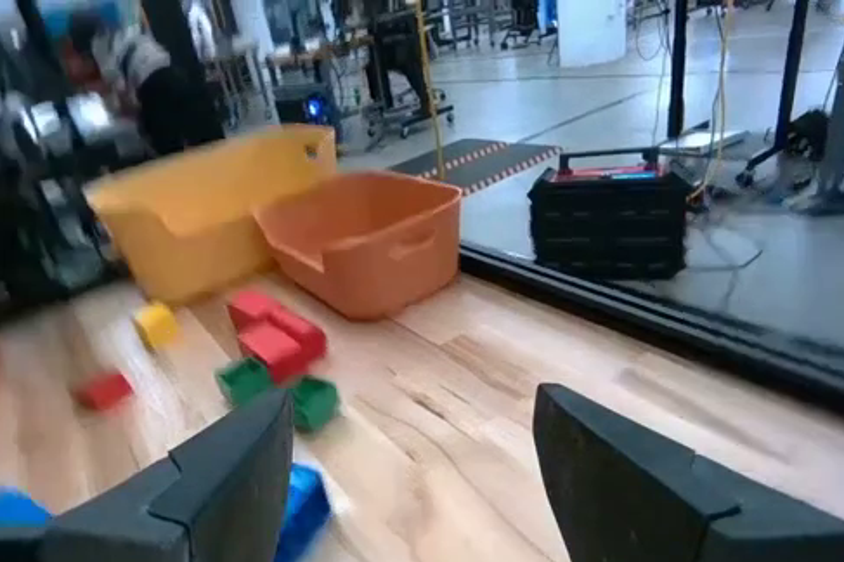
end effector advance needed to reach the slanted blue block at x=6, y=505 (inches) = 6
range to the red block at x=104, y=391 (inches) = 18
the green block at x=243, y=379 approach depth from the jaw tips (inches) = 11
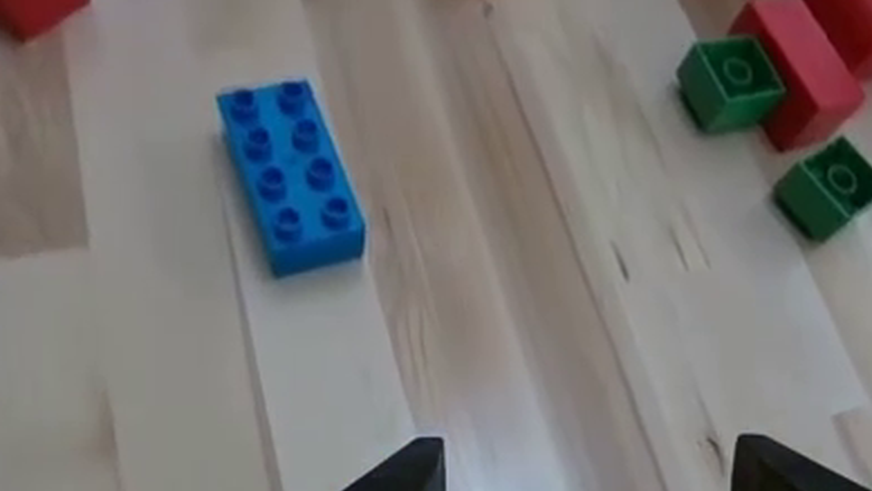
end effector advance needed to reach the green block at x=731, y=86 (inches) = 9
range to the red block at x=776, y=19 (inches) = 12
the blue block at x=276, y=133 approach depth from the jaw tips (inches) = 6
